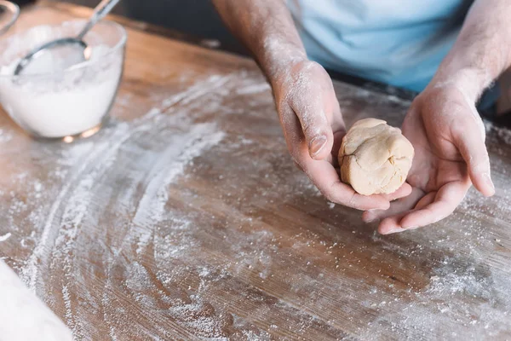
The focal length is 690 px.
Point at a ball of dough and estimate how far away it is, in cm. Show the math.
Location: (375, 157)
Endpoints: (366, 118), (382, 193)
Apparent size = √((382 − 366)² + (193 − 118)²) = 77 px
Real size ≈ 7.5 cm
Distance from the camera = focal length × real size / apparent size = 690 × 7.5 / 77 = 67.2 cm
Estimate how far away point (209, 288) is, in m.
0.663
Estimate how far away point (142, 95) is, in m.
0.957
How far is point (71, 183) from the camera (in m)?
0.800
